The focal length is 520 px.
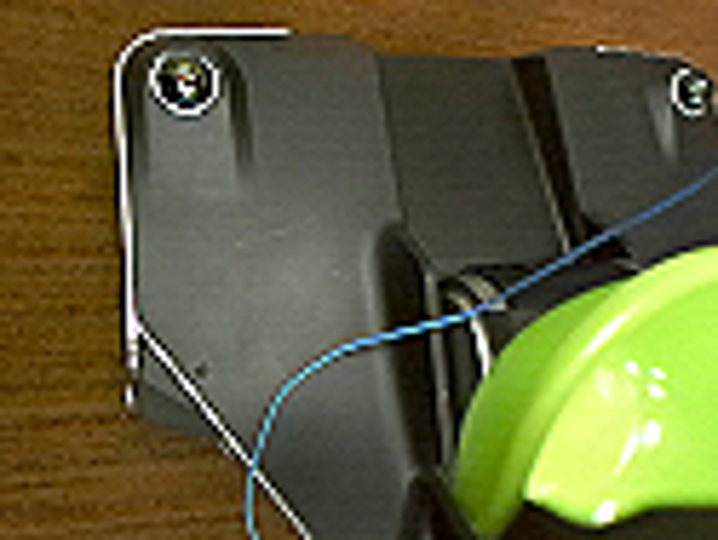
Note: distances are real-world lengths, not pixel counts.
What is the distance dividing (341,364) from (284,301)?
2.66 inches

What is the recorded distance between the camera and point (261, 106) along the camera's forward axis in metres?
0.447

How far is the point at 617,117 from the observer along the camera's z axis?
1.831 ft

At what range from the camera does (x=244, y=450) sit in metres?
0.380

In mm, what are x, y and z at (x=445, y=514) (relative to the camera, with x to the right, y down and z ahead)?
(17, 48, 103)

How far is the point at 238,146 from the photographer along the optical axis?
1.426 feet

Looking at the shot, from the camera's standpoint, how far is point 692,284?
109mm

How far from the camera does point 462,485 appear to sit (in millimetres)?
128

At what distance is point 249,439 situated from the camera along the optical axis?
384 millimetres

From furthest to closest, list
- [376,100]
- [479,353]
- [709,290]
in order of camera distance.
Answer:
[376,100] → [479,353] → [709,290]

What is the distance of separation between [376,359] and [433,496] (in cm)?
30.5

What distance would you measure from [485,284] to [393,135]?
0.673 feet

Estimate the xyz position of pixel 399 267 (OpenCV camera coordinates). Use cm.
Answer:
(3.3, -0.2, 43.1)

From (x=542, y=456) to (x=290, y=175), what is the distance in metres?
0.343

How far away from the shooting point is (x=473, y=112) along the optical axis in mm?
551

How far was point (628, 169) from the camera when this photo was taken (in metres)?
0.547

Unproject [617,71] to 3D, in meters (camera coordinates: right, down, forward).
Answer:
(0.283, -0.218, 0.569)

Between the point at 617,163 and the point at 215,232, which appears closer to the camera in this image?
the point at 215,232

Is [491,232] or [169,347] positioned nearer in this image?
[169,347]

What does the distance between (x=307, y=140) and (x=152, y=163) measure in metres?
0.128

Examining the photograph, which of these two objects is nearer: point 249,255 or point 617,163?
point 249,255

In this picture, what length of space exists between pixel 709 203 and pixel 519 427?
1.910 ft

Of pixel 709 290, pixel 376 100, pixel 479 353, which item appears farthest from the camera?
pixel 376 100
